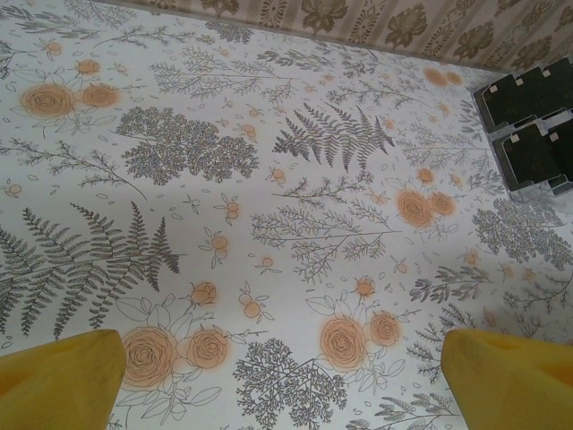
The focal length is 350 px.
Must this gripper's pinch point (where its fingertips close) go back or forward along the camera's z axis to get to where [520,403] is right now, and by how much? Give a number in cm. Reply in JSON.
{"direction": "back", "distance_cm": 2.0}

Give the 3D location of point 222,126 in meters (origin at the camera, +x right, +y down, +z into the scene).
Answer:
(-0.068, -0.089, 0.351)

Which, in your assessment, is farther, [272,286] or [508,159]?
[508,159]

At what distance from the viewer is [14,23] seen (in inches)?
13.16

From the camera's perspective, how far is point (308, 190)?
0.344 metres

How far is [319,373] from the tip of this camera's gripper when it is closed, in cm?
18.9

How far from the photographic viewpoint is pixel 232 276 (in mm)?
278

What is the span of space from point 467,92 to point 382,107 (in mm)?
186

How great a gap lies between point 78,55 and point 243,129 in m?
0.176

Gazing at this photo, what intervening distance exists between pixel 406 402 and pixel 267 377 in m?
0.114

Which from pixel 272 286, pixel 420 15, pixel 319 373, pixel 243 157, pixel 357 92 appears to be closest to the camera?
pixel 319 373

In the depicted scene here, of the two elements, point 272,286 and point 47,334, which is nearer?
point 47,334

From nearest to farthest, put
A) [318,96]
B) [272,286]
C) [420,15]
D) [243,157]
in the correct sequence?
[272,286], [243,157], [318,96], [420,15]

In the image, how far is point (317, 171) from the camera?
360 mm

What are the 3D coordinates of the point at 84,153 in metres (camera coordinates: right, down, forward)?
(-0.172, -0.052, 0.291)

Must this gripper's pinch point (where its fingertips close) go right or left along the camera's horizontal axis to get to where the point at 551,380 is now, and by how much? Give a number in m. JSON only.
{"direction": "right", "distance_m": 0.047}

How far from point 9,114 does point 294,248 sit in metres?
0.264

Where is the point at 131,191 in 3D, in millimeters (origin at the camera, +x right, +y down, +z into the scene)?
(-131, -20, 287)

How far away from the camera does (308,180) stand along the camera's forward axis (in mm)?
350

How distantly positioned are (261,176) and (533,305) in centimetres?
31.1

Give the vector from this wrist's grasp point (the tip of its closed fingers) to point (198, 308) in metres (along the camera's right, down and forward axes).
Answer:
(-0.069, 0.034, 0.164)

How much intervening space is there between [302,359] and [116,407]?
127mm

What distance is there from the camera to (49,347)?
80 millimetres

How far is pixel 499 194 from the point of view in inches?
17.12

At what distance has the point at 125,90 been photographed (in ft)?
1.103

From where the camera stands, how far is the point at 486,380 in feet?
0.277

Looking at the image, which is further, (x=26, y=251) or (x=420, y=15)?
(x=420, y=15)
